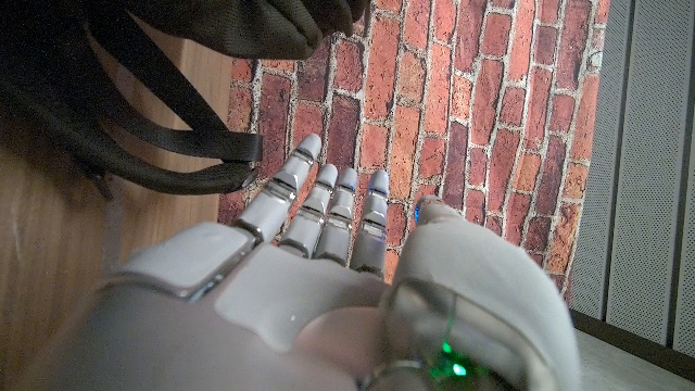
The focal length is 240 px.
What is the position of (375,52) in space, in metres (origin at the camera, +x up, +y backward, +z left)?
(0.287, -0.496, -0.048)

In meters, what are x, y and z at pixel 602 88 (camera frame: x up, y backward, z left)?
(0.488, -1.102, -1.144)

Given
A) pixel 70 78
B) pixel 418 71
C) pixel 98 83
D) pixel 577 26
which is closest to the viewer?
pixel 70 78

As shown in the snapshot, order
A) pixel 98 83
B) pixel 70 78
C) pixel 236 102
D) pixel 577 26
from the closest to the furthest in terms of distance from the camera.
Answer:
pixel 70 78
pixel 98 83
pixel 236 102
pixel 577 26

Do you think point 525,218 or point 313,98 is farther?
point 525,218

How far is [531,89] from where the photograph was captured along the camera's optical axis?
1.914 ft

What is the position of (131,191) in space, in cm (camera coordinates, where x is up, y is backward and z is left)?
(1.0, -21.1, 19.2)

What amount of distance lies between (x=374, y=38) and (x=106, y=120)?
0.466 m

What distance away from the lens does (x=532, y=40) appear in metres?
0.574

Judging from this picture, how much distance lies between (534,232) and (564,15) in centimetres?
49.3

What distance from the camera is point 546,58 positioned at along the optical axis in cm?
58.4

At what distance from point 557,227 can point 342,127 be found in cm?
61.4

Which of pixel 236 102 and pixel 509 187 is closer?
pixel 236 102

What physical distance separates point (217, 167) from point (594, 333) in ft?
5.404

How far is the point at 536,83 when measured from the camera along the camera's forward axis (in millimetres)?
584

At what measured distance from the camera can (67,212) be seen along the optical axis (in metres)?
0.154

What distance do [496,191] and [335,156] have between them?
41.5 cm

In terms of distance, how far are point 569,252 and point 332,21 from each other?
0.802 meters

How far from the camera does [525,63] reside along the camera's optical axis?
0.575 meters

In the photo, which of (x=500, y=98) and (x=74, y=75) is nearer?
(x=74, y=75)

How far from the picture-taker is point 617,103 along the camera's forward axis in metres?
1.074

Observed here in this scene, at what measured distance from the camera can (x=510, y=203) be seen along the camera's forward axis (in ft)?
2.018

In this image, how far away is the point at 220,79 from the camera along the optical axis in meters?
0.392
